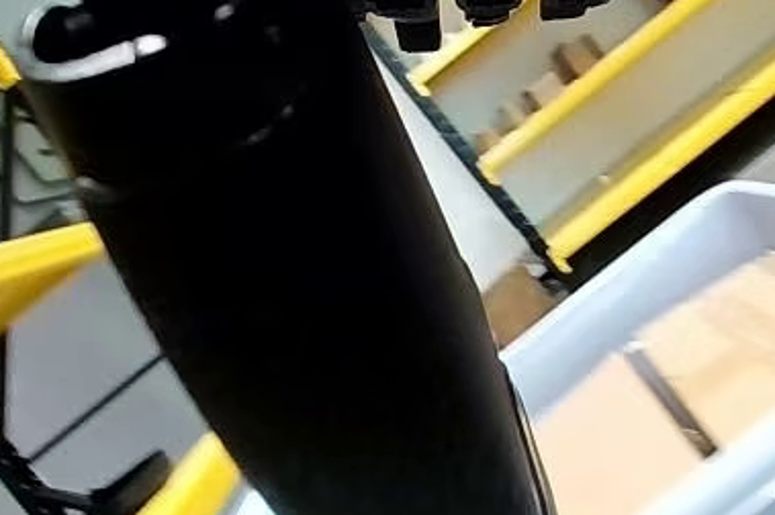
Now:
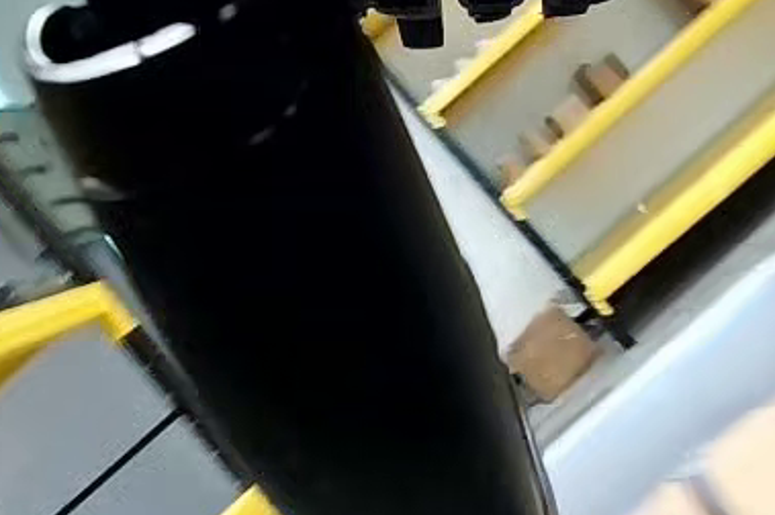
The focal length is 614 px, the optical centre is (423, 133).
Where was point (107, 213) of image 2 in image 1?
on the gripper
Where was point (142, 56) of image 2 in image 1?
on the gripper
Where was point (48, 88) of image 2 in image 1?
on the gripper
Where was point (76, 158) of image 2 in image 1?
on the gripper
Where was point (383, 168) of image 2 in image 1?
on the gripper
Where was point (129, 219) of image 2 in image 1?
on the gripper
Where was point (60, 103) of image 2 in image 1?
on the gripper
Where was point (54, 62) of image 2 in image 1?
on the gripper
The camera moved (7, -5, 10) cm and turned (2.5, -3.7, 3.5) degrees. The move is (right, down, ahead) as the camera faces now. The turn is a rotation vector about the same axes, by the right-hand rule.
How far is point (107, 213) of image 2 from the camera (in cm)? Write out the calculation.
Match in image 1: it moves with the camera, so can't triangulate
Depth ≈ 6.3 cm
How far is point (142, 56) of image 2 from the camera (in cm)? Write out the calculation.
Match in image 1: it moves with the camera, so can't triangulate
Depth ≈ 5.5 cm
